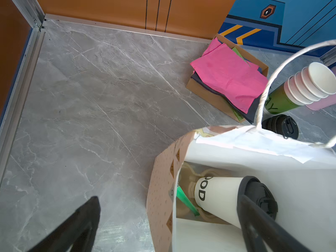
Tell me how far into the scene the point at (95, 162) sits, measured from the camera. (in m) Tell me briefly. Its depth is about 0.336 metres.
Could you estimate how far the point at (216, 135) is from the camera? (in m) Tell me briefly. About 0.121 metres from the camera.
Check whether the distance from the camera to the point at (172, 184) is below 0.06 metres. No.
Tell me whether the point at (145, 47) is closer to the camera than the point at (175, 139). No.
